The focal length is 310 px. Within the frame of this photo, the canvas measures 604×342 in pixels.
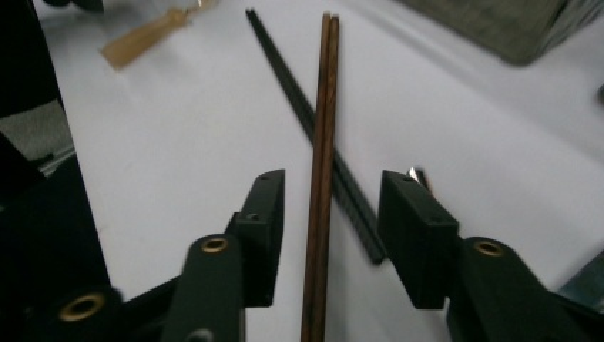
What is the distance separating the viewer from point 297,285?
0.147 meters

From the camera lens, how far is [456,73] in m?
0.195

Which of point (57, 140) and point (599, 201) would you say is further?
point (57, 140)

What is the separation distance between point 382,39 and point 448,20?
4.4cm

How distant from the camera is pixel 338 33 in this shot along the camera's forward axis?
0.234 m

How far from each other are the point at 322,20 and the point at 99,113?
0.630 ft

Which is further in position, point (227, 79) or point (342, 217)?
point (227, 79)

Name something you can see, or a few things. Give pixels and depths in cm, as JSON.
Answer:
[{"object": "brown chopsticks", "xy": [324, 158], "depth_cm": 17.6}]

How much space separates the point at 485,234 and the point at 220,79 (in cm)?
20.1

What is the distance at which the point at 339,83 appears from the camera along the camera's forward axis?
210 millimetres

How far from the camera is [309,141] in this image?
0.622 ft

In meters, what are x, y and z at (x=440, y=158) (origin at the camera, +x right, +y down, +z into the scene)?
(0.075, -0.007, 0.167)

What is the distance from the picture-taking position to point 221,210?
0.177 meters

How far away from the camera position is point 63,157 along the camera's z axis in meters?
1.113

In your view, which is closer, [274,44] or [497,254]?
[497,254]

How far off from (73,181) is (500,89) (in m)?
0.348

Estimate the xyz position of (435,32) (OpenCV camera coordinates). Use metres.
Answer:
(0.094, -0.098, 0.218)

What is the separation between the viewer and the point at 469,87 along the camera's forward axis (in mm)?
188
